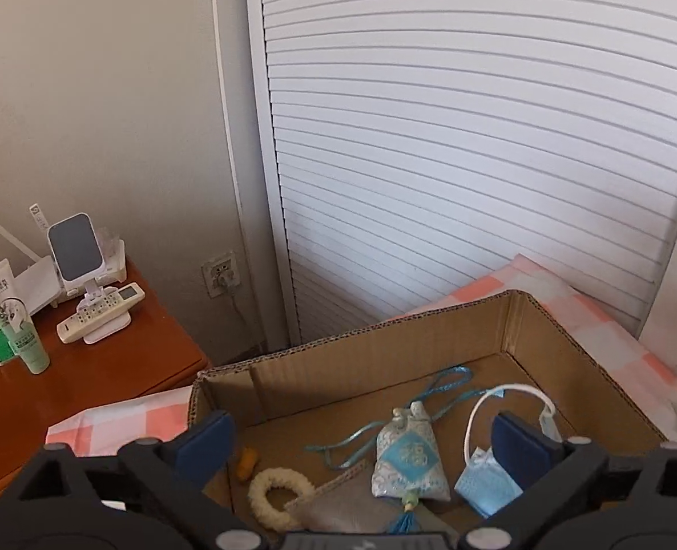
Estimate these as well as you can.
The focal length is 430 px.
**the cardboard box seen at 581,359 further from lens than the wooden nightstand seen at 55,377
Answer yes or no.**
no

**Work out how far the cream scrunchie seen at 277,494 is from the camera's viewpoint.**
It's about 9.5 inches away.

**How far back from the lens is the blue face mask seen at 486,483?**
Approximately 8.5 inches.

**Who's farther from the camera here, the point at 325,423 or the blue embroidered sachet seen at 411,463?**
the point at 325,423

